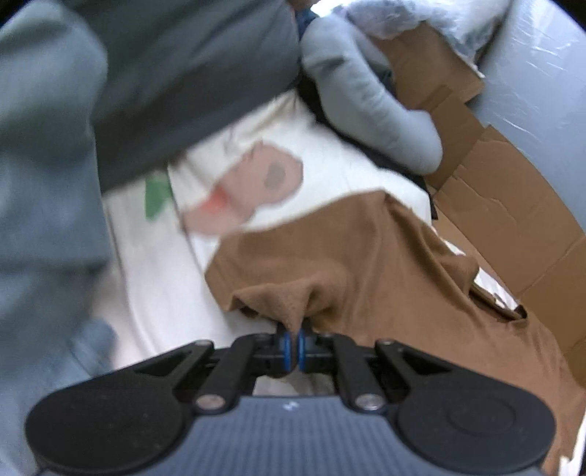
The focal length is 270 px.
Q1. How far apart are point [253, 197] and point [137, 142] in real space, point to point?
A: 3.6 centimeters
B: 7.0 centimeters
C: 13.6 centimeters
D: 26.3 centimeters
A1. C

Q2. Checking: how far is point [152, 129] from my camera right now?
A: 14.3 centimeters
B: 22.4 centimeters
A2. B

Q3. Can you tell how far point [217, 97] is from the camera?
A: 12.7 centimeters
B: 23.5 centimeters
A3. B

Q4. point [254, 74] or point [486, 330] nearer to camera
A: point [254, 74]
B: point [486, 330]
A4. A

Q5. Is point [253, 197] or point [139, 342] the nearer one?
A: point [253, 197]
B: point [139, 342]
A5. B

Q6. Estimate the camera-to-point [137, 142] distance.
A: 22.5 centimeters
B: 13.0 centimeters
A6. A

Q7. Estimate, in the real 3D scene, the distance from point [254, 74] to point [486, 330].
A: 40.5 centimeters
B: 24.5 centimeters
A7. A

